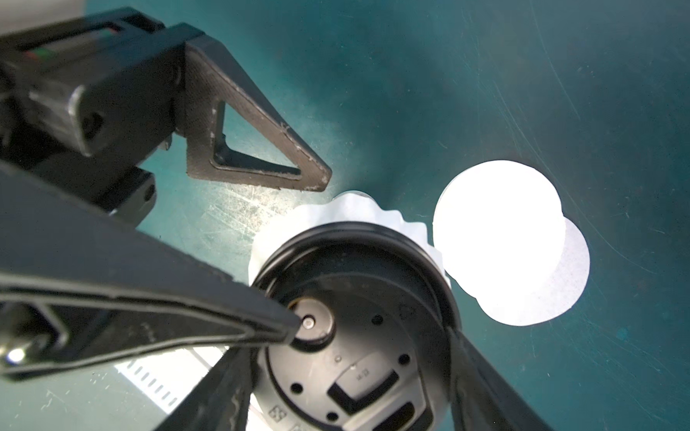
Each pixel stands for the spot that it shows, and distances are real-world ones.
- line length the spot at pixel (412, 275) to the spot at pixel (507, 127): 0.23m
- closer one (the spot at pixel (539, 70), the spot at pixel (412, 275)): the spot at pixel (412, 275)
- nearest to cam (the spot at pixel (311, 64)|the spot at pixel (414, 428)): the spot at pixel (414, 428)
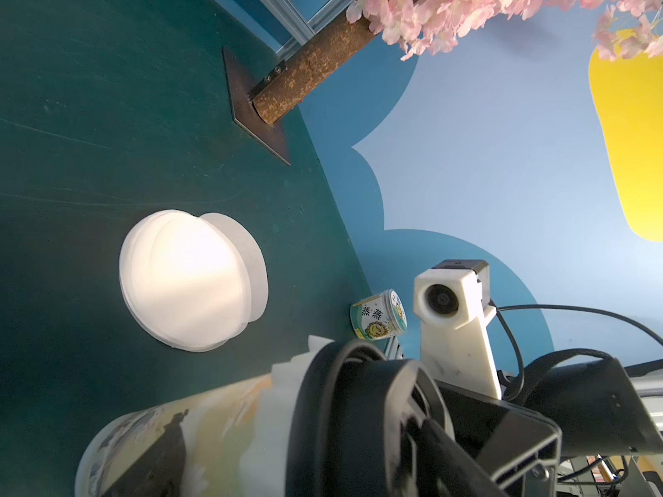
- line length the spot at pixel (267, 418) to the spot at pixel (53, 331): 0.15m
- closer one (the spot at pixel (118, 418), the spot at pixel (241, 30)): the spot at pixel (118, 418)
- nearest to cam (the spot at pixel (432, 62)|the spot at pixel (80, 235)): the spot at pixel (80, 235)
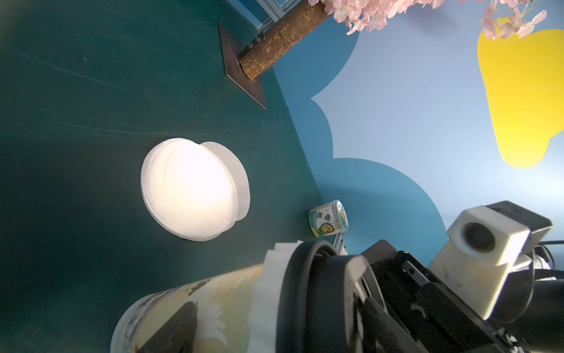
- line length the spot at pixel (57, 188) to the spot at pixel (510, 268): 0.34m
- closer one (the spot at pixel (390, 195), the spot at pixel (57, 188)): the spot at pixel (57, 188)
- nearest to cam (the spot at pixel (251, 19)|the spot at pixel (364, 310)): the spot at pixel (364, 310)
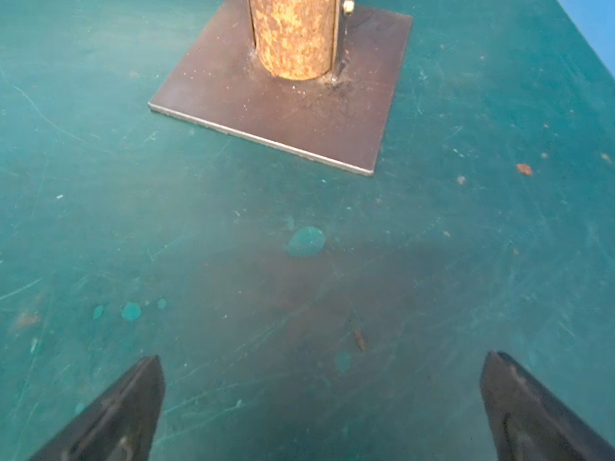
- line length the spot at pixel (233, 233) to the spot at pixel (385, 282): 0.08m
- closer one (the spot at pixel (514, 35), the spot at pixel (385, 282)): the spot at pixel (385, 282)
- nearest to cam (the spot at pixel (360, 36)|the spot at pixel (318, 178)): the spot at pixel (318, 178)
